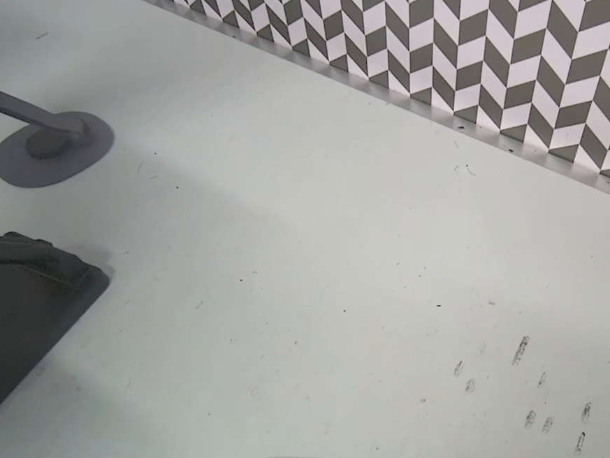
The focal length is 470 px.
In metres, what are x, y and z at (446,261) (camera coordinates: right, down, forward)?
(0.101, 0.022, 0.319)

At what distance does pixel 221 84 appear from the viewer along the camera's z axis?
1.632 feet

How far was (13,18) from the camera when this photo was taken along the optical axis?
24.80 inches

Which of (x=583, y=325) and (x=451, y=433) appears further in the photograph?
(x=583, y=325)

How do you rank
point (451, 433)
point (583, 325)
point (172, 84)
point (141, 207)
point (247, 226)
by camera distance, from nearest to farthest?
point (451, 433), point (583, 325), point (247, 226), point (141, 207), point (172, 84)

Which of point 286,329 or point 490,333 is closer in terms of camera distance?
point 490,333

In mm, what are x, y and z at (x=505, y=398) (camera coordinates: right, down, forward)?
(115, 93, 246)

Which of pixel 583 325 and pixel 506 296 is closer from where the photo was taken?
pixel 583 325

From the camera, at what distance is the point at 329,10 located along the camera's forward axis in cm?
48.0

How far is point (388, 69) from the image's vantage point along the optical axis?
0.470 metres

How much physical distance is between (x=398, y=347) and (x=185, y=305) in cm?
14.4

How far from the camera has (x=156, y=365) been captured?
314 mm

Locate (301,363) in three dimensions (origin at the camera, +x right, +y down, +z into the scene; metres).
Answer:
(0.001, 0.078, 0.292)

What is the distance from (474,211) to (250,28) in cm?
35.3

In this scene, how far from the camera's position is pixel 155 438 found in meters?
0.285

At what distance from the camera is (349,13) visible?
1.526 ft

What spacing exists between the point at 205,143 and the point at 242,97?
6.2 cm

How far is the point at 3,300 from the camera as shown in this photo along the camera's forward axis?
1.192 ft

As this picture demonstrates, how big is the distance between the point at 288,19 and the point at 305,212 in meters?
0.243

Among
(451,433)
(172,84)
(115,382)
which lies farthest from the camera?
(172,84)

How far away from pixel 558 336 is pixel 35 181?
409mm

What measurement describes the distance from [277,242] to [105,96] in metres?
0.247

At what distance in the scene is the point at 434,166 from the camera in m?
0.383
